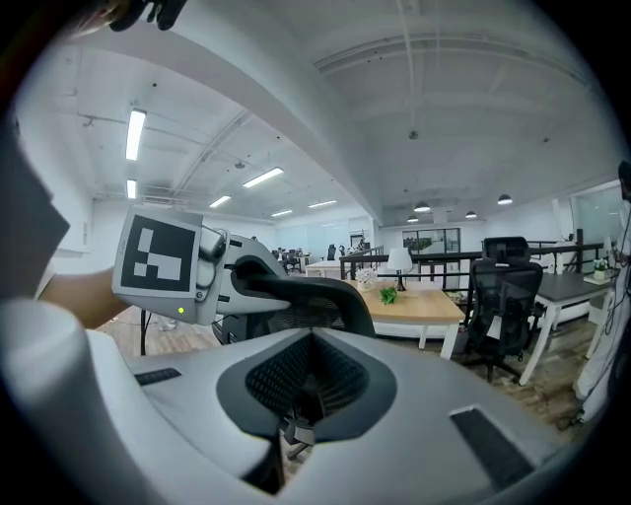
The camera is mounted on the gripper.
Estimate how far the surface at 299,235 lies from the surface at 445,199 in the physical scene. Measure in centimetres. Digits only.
590.9
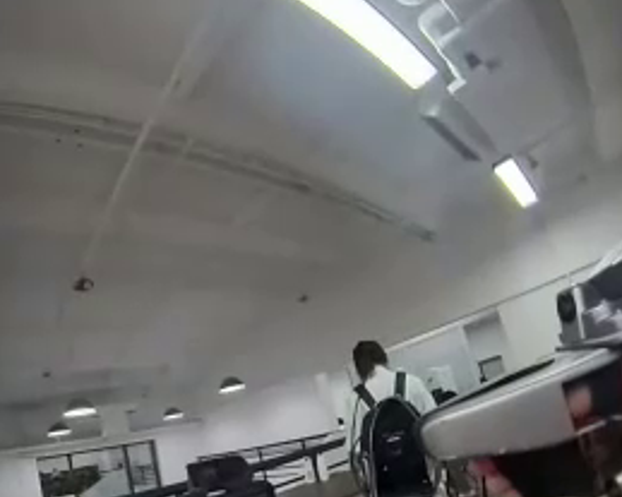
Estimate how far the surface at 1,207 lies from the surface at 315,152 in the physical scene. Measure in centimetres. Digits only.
255.6
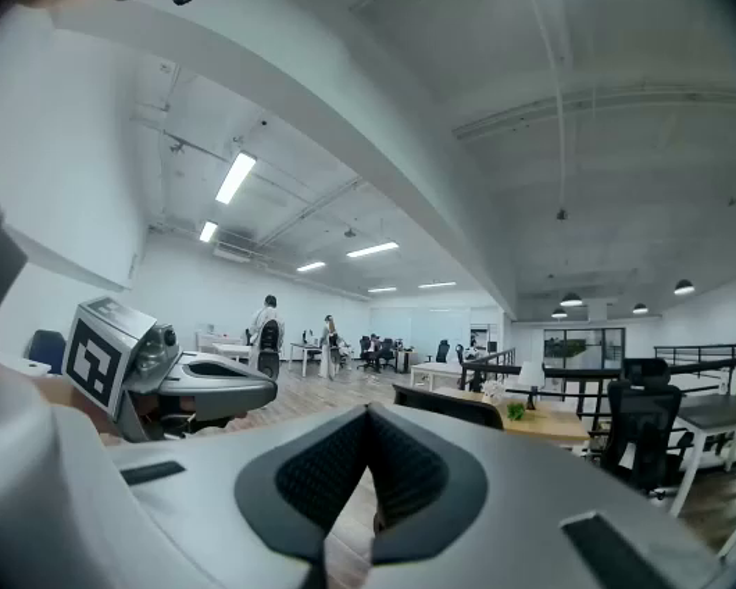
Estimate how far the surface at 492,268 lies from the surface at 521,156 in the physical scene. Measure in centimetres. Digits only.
155.9
